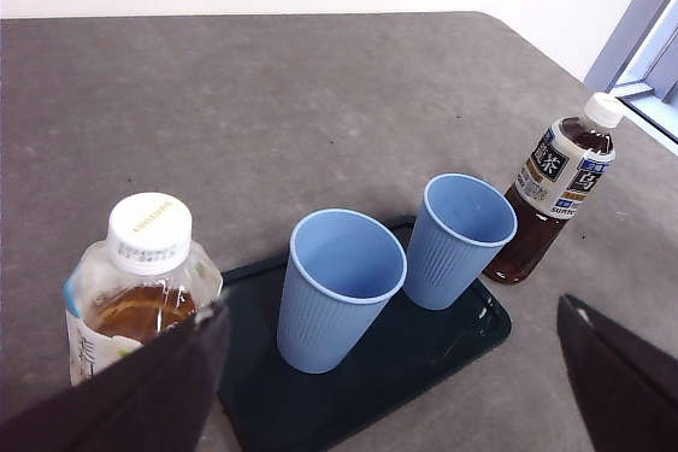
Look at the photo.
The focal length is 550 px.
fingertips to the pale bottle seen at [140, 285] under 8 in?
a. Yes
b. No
a

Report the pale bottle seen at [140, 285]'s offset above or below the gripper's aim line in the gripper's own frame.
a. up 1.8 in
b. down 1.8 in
b

